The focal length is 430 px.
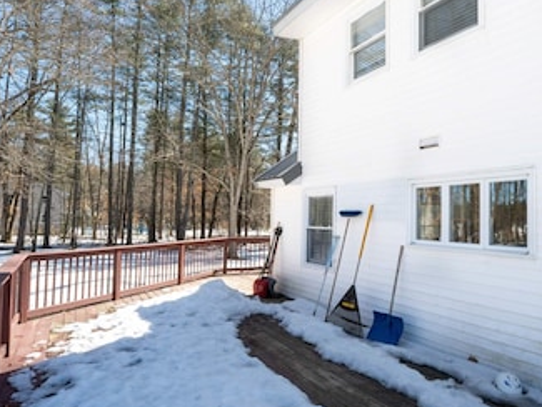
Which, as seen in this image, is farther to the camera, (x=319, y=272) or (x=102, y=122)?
(x=102, y=122)

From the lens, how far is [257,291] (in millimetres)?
7547

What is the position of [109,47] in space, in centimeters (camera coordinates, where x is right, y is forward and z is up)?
(-390, 1145, 390)

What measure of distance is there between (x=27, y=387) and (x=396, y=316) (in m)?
3.76

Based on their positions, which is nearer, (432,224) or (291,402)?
(291,402)

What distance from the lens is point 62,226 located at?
32.5 meters

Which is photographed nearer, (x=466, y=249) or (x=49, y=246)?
(x=466, y=249)

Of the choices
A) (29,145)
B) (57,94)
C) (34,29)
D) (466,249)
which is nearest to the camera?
(466,249)

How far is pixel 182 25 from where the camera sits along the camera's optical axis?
56.2 ft

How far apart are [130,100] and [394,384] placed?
19.3 m

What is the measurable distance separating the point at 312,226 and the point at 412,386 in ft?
12.9

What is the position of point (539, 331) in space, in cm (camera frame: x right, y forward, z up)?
(237, 346, -112)

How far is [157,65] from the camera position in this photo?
752 inches

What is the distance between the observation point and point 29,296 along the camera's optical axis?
20.7 feet

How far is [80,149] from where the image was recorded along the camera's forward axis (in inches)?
820

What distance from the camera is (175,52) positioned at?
18.0 m

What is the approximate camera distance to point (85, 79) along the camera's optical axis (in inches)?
432

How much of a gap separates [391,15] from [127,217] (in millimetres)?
17608

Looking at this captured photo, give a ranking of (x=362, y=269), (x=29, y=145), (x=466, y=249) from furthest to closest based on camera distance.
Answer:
(x=29, y=145) → (x=362, y=269) → (x=466, y=249)

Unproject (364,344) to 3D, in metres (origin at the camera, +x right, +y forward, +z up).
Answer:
(1.10, 4.78, -1.61)

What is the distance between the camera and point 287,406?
133 inches

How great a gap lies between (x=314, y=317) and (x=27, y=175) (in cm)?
1327

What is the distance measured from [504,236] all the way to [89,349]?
4483 millimetres
